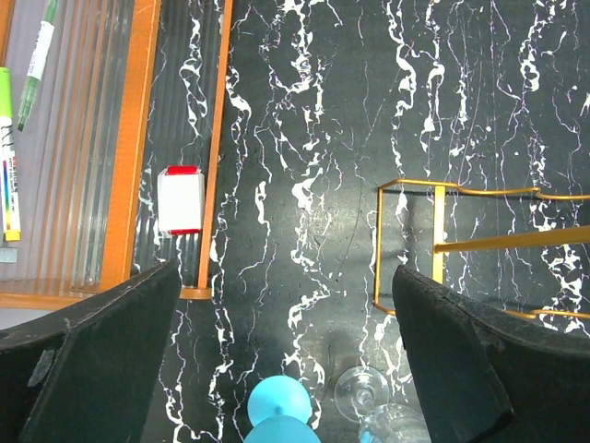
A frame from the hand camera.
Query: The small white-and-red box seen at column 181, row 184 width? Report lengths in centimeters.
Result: Around 5.3 centimeters.
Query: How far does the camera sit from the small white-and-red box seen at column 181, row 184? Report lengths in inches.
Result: Around 16.6 inches.
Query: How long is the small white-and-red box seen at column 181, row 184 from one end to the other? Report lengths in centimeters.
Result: Around 8.2 centimeters.
